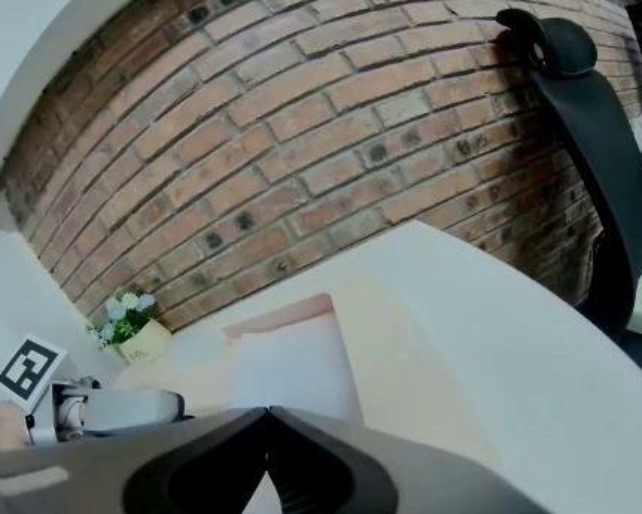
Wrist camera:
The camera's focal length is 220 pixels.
[request] Relative to the spot @ <422, 373>, how far back does the spot @ <294, 367> sit?
[reply] That's about 4.6 inches.
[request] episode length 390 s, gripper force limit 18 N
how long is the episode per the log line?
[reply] The episode is 390 s long.
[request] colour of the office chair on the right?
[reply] Black
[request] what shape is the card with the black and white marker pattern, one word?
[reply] Square
[request] Let me know the depth of point <252, 222>.
[reply] Somewhere near 17.1 inches.
[request] Is point <265, 178> at less than 40 inches from the camera? Yes or no?
[reply] Yes
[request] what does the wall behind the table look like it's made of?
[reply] It looks like it's made of brick.
